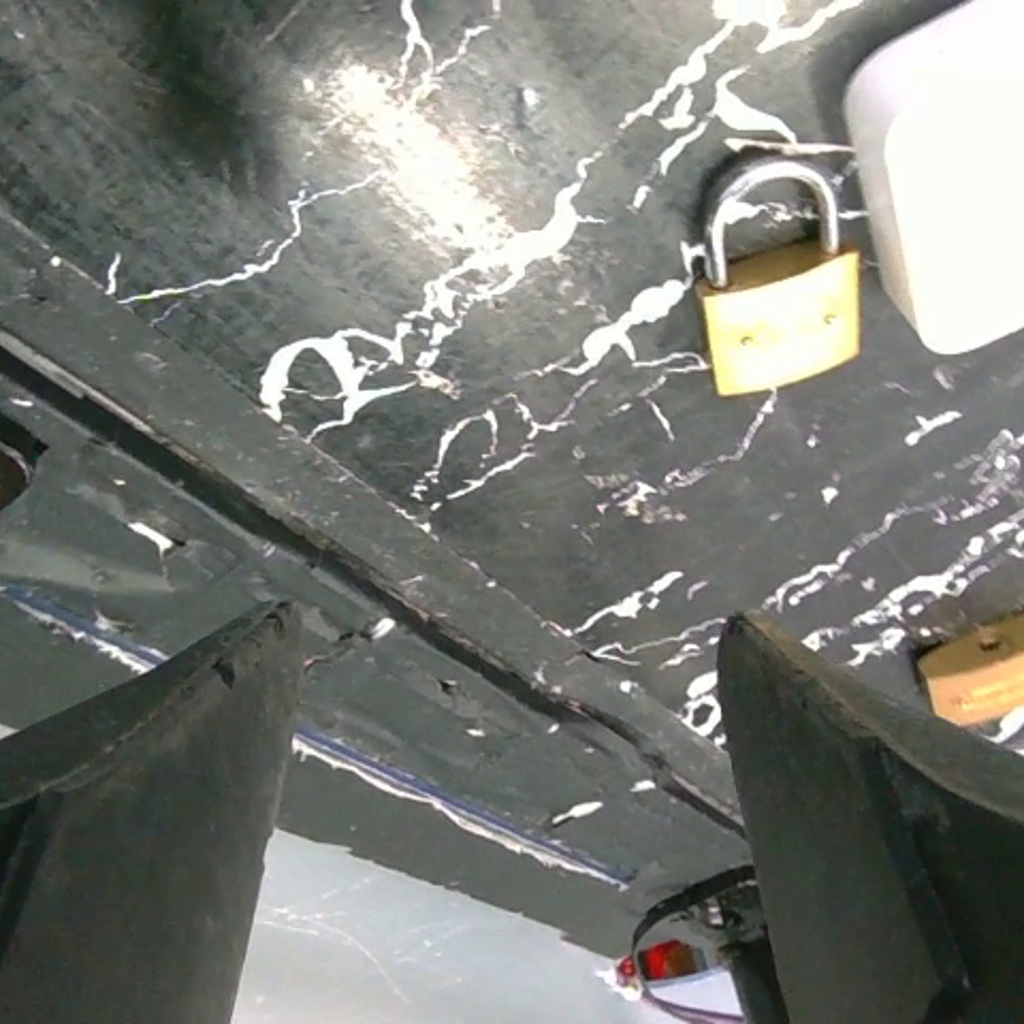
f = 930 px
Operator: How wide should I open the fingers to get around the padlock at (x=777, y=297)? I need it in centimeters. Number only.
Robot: 3.6
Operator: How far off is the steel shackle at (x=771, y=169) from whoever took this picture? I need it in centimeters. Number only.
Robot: 19.6
